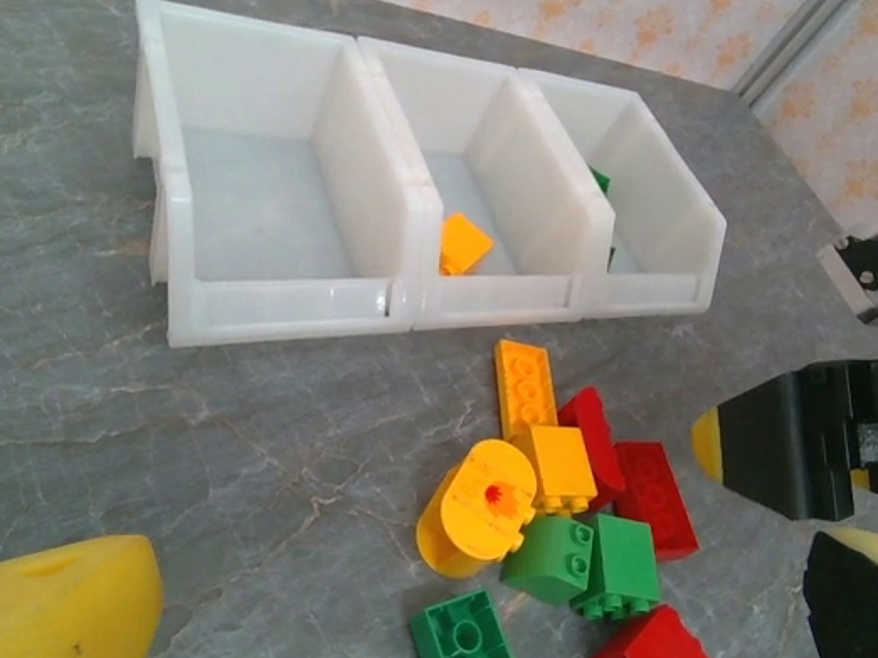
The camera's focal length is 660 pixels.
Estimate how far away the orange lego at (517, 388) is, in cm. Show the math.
True size ≈ 3.4 cm
Edge pixels: (497, 390), (553, 385)
Size in the image = √((553 - 497)² + (390 - 385)²) = 56 px
Depth = focal length · true size / size in the image = 660 · 3.4 / 56 = 40.1 cm
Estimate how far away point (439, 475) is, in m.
0.340
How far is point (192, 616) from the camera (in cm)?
25.6
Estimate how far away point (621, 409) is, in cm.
42.5
